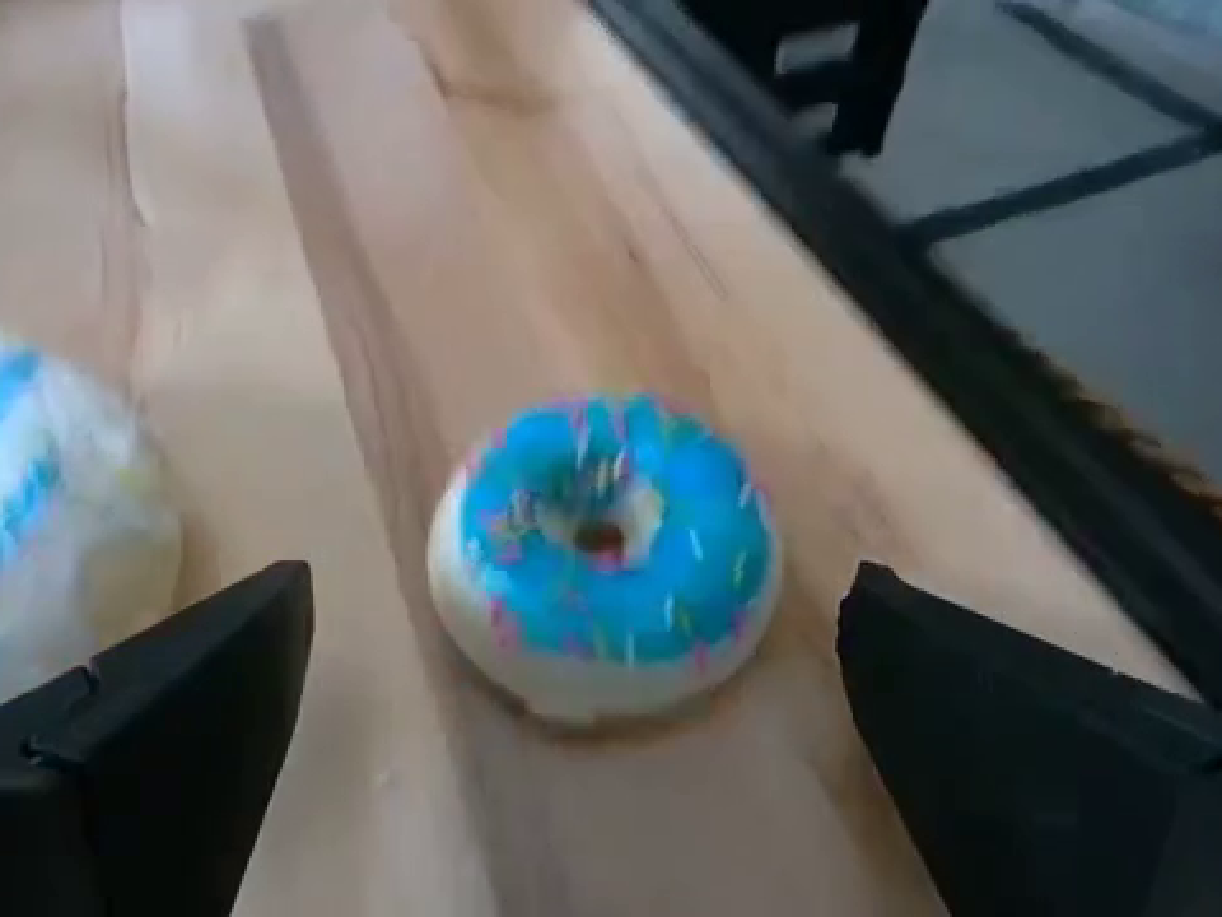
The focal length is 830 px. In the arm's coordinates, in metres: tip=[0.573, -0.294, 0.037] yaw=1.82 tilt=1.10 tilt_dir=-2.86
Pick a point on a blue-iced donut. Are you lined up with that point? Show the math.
Blue-iced donut: at (604, 538)
Spot straight below the gripper: (589, 609)
Gap right in the picture ≈ 0.003 m
Gap up in the picture ≈ 0.009 m
Picture right, in the arm's axes = (cos(yaw), sin(yaw)) = (cos(1.82), sin(1.82)) = (-0.247, 0.969)
Picture up, in the arm's axes = (-sin(yaw), cos(yaw)) = (-0.969, -0.247)
Move = gap right × picture right + gap up × picture up = 0.003 × (-0.247, 0.969) + 0.009 × (-0.969, -0.247) = (-0.009, 0.001) m
New position = tip + move = (0.573, -0.294) + (-0.009, 0.001) = (0.564, -0.293) m
Length of the move = √((-0.009)² + 0.001²) = 0.009 m
Lined up (within 0.02 m)? 0.009 < 0.02, so yes
